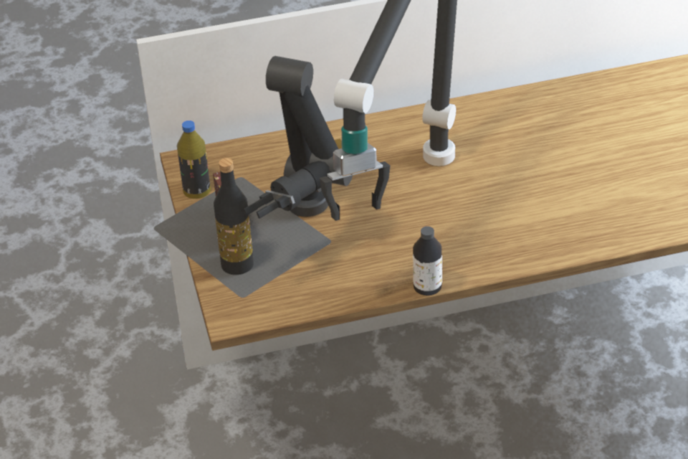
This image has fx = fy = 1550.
Query: Measure the straight-line distance from point (313, 206) to the bottle at (232, 224). In metres, please. Round it. Just the number.
Result: 0.3
Query: Estimate the distance between the camera and point (279, 399). In metres, please. Round it. Just the number.
Result: 4.4
Query: From the camera, how far is the bottle at (232, 224)? In metres, please. Round it. Just the number.
Result: 3.4
Query: Estimate depth: point (203, 13). In metres, please. Round it. Just the number.
Result: 5.9
